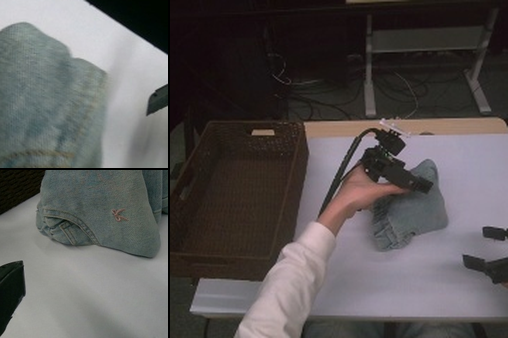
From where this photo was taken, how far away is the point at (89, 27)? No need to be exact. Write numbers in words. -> forty-one centimetres
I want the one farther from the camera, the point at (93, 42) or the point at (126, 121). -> the point at (93, 42)
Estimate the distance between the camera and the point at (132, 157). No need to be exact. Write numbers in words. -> thirty-one centimetres
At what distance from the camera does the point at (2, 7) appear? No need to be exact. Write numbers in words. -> thirty-five centimetres
